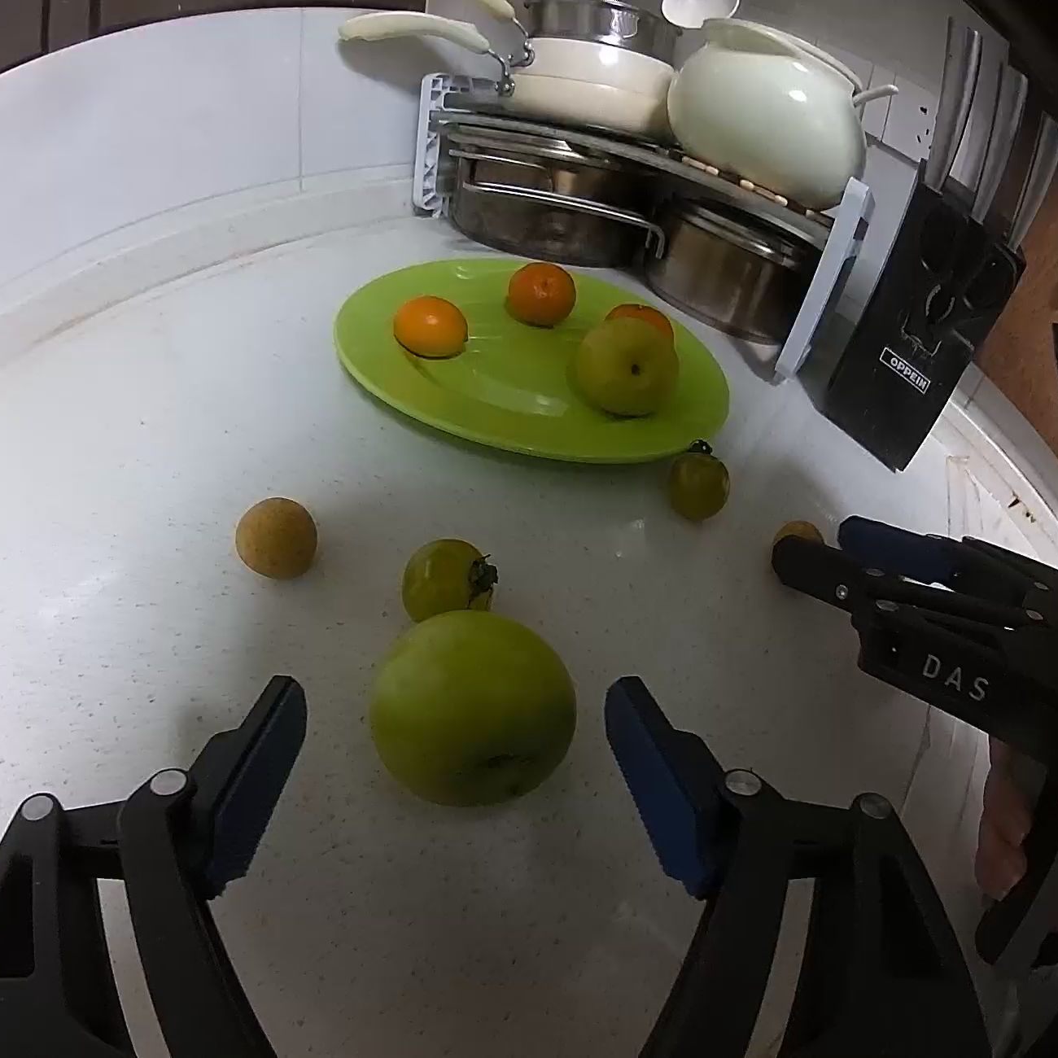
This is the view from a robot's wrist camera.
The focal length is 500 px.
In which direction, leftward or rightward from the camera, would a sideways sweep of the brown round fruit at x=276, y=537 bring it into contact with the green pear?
rightward
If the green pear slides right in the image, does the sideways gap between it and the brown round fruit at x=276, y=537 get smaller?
no
